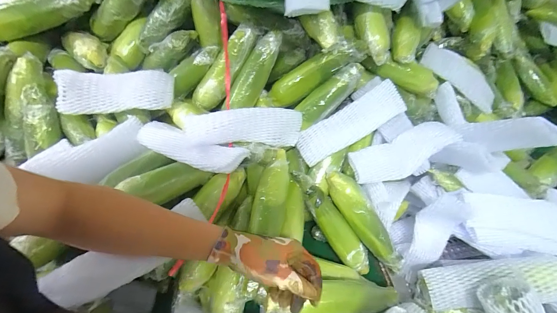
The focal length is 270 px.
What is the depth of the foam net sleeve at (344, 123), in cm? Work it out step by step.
Opposite edges: (300, 155), (399, 93)
Physical size ≈ 22.6 cm
Apparent size = √((399 − 300)² + (155 − 93)²) = 117 px
Distance from the camera = focal length × physical size / apparent size = 270 × 22.6 / 117 = 52.2 cm
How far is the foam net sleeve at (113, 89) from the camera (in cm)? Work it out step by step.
Opposite edges: (57, 91), (173, 93)
Physical size ≈ 21.0 cm
Apparent size = √((173 − 57)² + (93 − 91)²) = 116 px
Distance from the camera = focal length × physical size / apparent size = 270 × 21.0 / 116 = 48.9 cm
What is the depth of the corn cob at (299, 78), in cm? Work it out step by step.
Opposite edges: (268, 106), (343, 50)
Physical size ≈ 18.9 cm
Apparent size = √((343 − 268)² + (106 − 50)²) = 94 px
Distance from the camera = focal length × physical size / apparent size = 270 × 18.9 / 94 = 54.3 cm
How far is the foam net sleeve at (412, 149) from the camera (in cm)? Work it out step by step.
Opposite edges: (355, 178), (460, 134)
Physical size ≈ 21.4 cm
Apparent size = √((460 − 355)² + (178 − 134)²) = 114 px
Distance from the camera = focal length × physical size / apparent size = 270 × 21.4 / 114 = 50.7 cm
